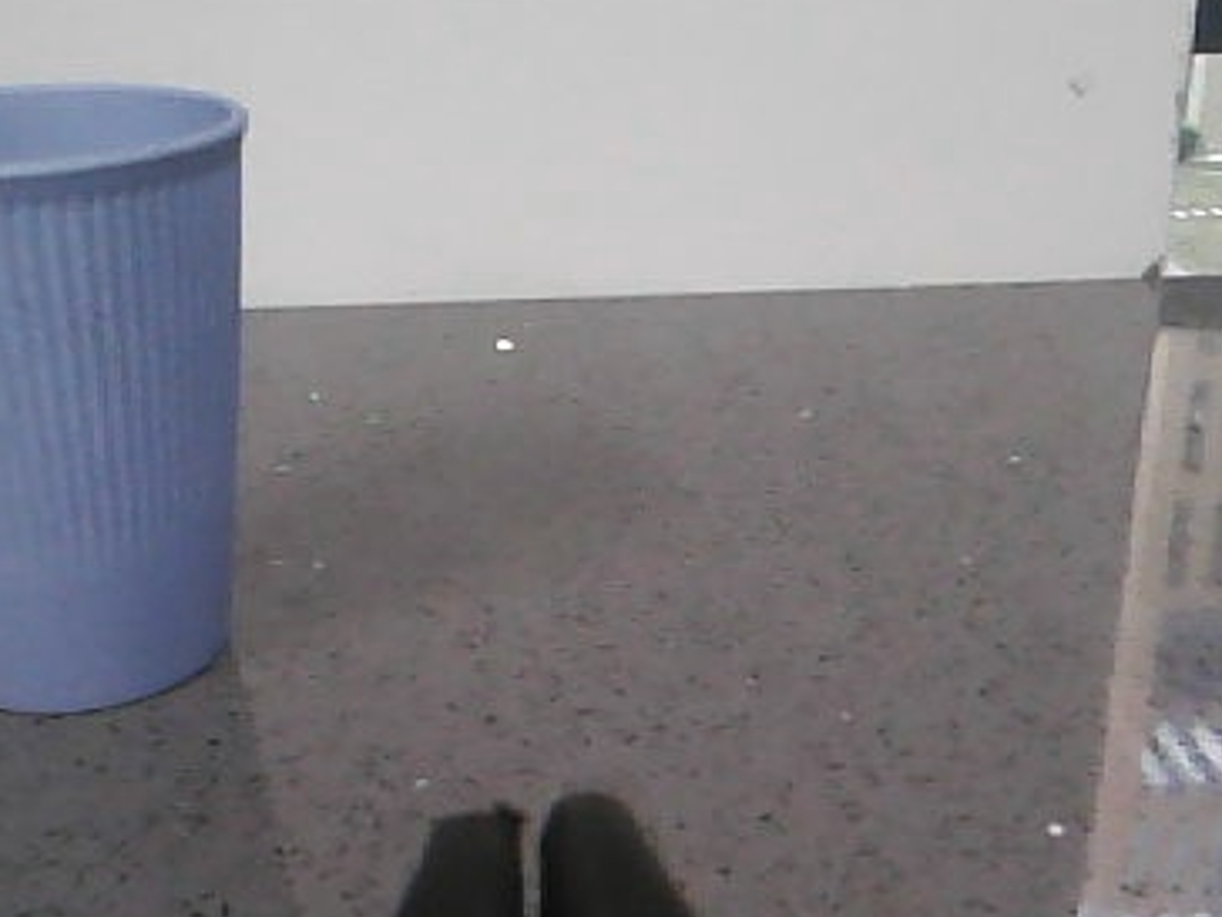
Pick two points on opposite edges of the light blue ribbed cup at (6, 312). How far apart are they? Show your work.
Physical span ≈ 12.4 cm
Edge pixels: (6, 89), (6, 707)
Span in the image = 707 - 89 = 618 px
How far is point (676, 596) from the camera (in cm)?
36.1
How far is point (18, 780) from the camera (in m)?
0.296
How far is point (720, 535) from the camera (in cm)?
39.1
